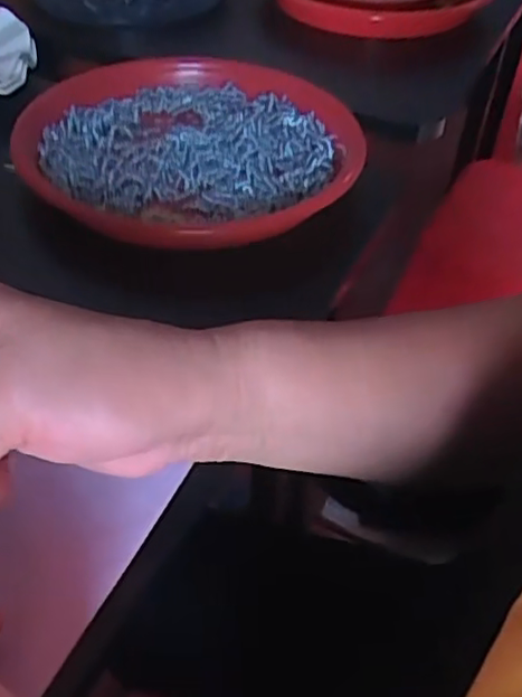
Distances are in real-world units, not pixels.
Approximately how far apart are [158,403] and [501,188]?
893mm

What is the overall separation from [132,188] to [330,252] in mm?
141

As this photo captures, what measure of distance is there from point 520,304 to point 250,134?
25.9 cm

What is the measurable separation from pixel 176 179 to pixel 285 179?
0.075m

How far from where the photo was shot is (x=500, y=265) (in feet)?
3.211

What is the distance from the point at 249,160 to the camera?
515mm

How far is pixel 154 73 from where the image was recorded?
1.914 feet

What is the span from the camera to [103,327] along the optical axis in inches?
9.40

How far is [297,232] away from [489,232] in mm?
596

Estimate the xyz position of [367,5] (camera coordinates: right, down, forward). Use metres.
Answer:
(0.100, -0.325, 0.688)

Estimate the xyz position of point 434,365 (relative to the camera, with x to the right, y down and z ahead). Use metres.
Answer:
(0.075, 0.007, 0.312)

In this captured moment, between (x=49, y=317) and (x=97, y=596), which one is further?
(x=97, y=596)

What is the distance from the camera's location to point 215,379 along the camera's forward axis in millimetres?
251

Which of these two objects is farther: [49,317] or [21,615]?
[21,615]

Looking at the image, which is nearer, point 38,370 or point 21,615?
point 38,370

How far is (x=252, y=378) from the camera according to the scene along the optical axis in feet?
0.863

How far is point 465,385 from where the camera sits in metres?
0.317

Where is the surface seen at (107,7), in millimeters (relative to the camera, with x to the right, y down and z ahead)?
(-144, -319, 671)

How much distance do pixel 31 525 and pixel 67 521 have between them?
15 mm

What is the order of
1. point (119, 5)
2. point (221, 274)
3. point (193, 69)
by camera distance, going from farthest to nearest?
point (119, 5)
point (193, 69)
point (221, 274)

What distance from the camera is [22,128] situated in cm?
49.7

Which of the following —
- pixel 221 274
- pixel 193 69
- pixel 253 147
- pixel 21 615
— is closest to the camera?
pixel 21 615

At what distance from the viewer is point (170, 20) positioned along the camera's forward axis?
2.279 ft
